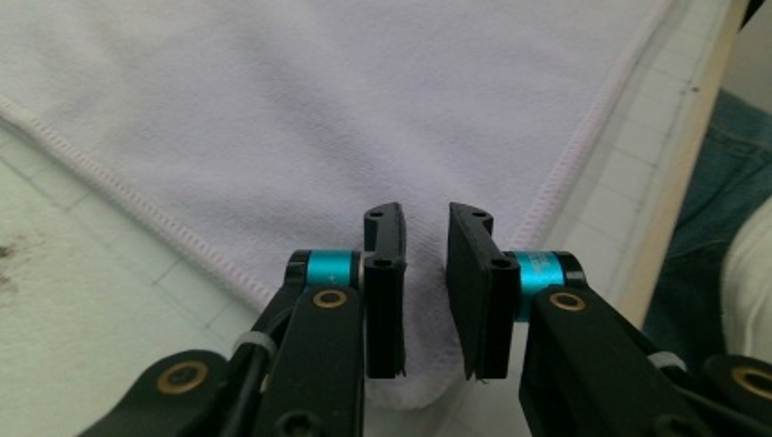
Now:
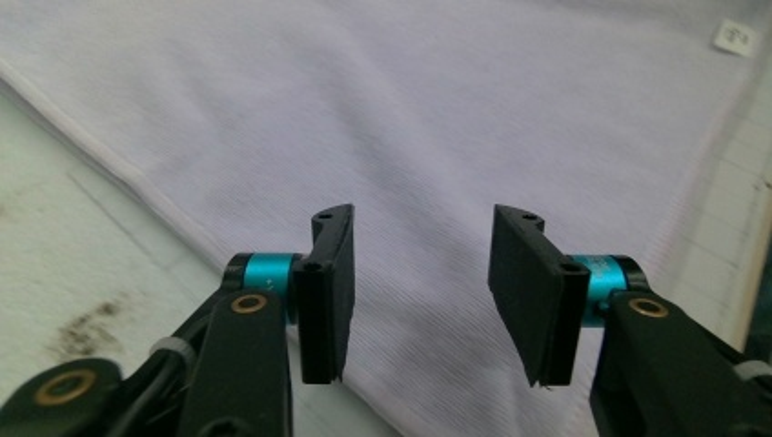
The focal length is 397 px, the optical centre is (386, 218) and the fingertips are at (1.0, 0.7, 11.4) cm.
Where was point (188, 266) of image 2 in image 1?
[89, 205]
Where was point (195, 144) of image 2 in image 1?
[96, 85]
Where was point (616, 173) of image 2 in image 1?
[536, 85]
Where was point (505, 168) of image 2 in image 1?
[420, 86]
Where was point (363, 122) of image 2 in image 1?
[274, 52]
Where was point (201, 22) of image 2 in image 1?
out of view
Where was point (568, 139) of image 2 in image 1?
[489, 55]
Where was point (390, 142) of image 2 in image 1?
[302, 69]
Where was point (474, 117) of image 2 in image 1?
[392, 40]
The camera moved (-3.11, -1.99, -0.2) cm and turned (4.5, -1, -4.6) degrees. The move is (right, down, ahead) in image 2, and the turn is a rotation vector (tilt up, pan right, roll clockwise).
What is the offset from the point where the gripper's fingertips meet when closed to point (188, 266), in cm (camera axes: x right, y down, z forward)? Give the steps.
In image 1: (89, 205)
Lens distortion: small
With the camera's turn undone = (89, 205) rotated by (-4.5, 1, 4.6) degrees = (101, 213)
Disparity in x = 101 - 188 = -87 px
Pixels from centre = 101 - 386 = -285 px
Depth = (focal length * move right - pixels from centre * move ahead) / disparity = (397 * (-3.11) - (-285) * (-0.2)) / (-87) = (-1234.67 - 57) / (-87) = -1291.67 / (-87) = 14.8 cm
Right of the camera = (x - centre x) * depth / focal length = (188 - 386) * 14.8 / 397 = -7.4 cm
Down from the camera = (y - centre y) * depth / focal length = (266 - 218) * 14.8 / 397 = 1.8 cm
From the fingertips = (right, down, depth) - fingertips = (-7.4, 1.8, 14.8) - (1.0, 0.7, 11.4) = (-8.4, 1.1, 3.4) cm
Between the fingers? no
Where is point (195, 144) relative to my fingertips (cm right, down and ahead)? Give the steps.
In image 1: (96, 85)
Lens distortion: small
With the camera's turn undone = (96, 85) rotated by (-4.5, 1, 4.6) degrees = (123, 99)
Disparity in x = 123 - 195 = -72 px
Pixels from centre = 123 - 386 = -263 px
Depth = (focal length * move right - pixels from centre * move ahead) / disparity = (397 * (-3.11) - (-263) * (-0.2)) / (-72) = (-1234.67 - 52.6) / (-72) = -1287.27 / (-72) = 17.9 cm
Right of the camera = (x - centre x) * depth / focal length = (195 - 386) * 17.9 / 397 = -8.6 cm
Down from the camera = (y - centre y) * depth / focal length = (144 - 218) * 17.9 / 397 = -3.3 cm
From the fingertips = (right, down, depth) - fingertips = (-8.6, -3.3, 17.9) - (1.0, 0.7, 11.4) = (-9.6, -4.0, 6.5) cm
Between the fingers? no
